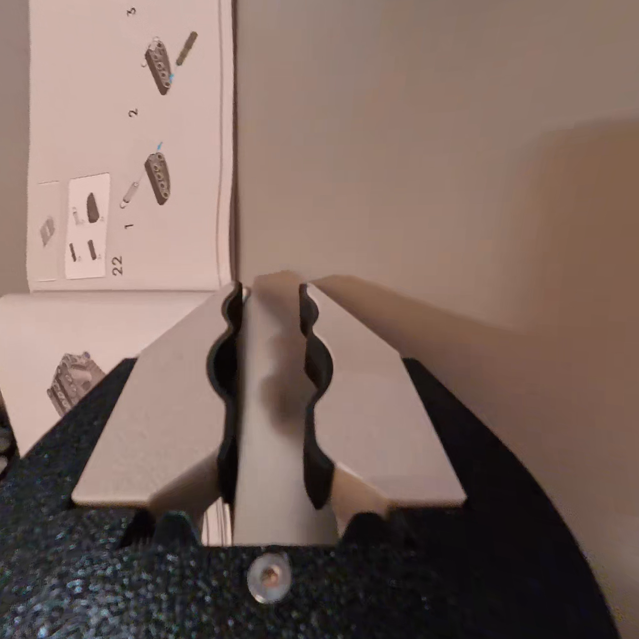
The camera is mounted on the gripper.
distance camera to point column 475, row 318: 14 centimeters
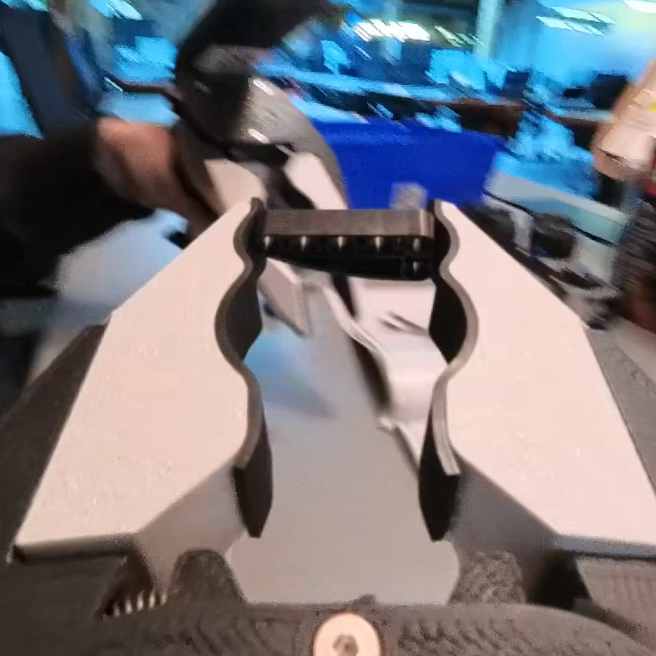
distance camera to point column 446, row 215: 12 centimeters
